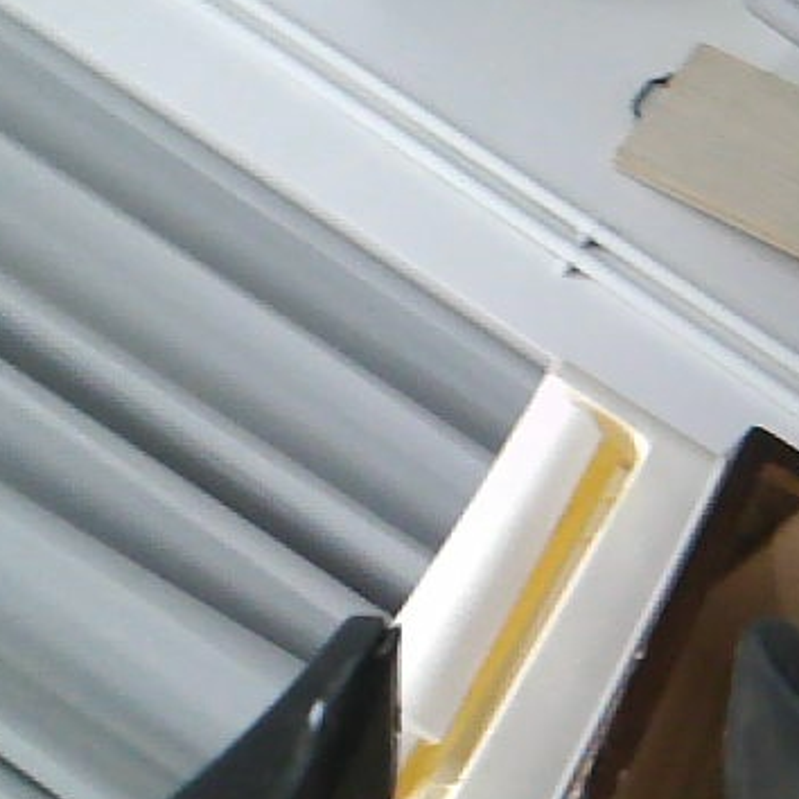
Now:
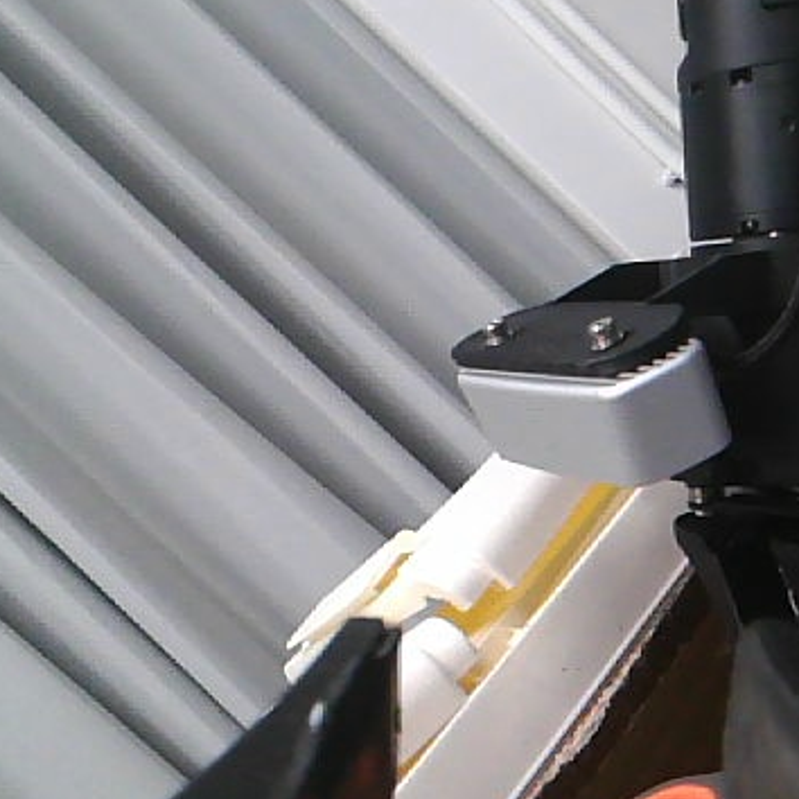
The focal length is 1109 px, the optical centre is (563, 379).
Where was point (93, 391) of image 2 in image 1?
[5, 585]
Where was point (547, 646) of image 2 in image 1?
[483, 798]
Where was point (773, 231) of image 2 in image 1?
moved
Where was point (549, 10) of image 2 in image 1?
[419, 125]
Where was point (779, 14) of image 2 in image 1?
moved
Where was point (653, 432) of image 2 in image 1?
moved
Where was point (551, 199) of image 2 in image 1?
[451, 308]
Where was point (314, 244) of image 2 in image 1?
[218, 393]
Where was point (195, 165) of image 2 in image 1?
[83, 335]
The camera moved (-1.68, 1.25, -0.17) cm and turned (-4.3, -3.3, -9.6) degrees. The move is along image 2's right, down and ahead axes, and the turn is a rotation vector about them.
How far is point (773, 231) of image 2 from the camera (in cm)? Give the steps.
Same point in image 1: it moved, so can't triangulate
Depth by eye ≈ 24.7 cm
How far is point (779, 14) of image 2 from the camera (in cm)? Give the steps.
Same point in image 1: it moved, so can't triangulate
Depth by eye ≈ 24.0 cm
